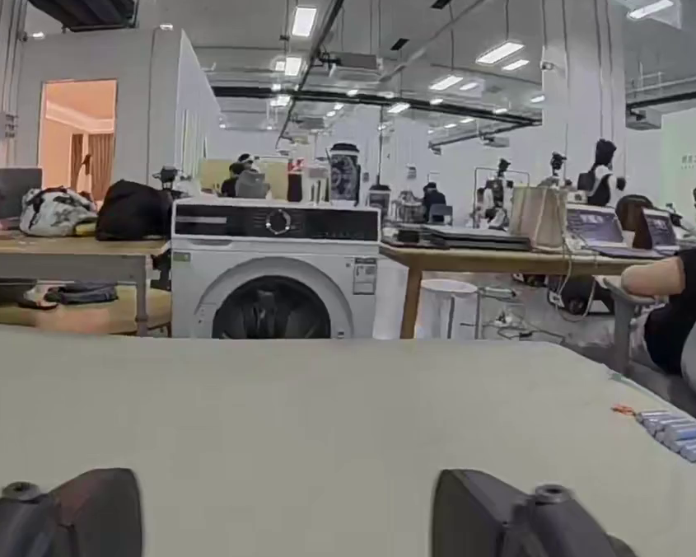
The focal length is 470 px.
- Which is the far one, the point at x=661, y=35 or the point at x=65, y=297?
= point at x=661, y=35
- Give me the range from the camera to the point at x=592, y=313. Give it in metres. Just the number.
= 3.81
- At what distance from the camera does the point at x=628, y=242 appear? Give it in metres. Just the number.
= 1.82
- The point at x=537, y=16 is how far from the camera? Give it in metres. Just the number.
= 6.36
